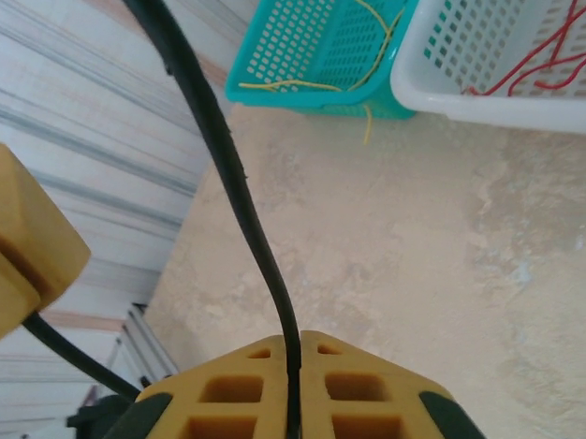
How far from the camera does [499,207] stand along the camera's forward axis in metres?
0.30

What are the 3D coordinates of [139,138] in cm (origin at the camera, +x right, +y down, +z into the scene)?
(-27.4, -14.6, 65.6)

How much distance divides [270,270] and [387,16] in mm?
481

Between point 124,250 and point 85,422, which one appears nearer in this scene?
point 85,422

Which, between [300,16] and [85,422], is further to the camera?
[300,16]

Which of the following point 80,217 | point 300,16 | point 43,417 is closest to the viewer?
point 300,16

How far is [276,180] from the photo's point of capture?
0.52 meters

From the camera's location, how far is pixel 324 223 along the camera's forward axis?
43.4cm

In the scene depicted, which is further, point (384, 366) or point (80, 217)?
point (80, 217)

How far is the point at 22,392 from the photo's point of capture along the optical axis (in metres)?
0.65

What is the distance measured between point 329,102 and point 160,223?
0.50 m

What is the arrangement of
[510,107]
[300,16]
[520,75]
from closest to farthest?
[510,107]
[520,75]
[300,16]

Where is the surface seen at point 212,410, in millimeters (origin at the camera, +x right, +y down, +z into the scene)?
(-13, 31, 60)

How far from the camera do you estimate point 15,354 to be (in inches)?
24.63

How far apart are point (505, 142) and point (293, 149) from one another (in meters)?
0.27

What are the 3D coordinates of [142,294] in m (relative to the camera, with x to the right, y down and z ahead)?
(-0.301, 0.150, 0.736)

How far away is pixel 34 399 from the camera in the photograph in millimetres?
668

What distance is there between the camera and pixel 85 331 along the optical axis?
27.06 inches

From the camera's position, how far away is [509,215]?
0.971 ft

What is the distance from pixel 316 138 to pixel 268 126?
11.8 centimetres

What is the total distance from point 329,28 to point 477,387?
479 millimetres

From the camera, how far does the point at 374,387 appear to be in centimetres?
7.1

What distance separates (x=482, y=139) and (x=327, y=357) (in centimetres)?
31.8
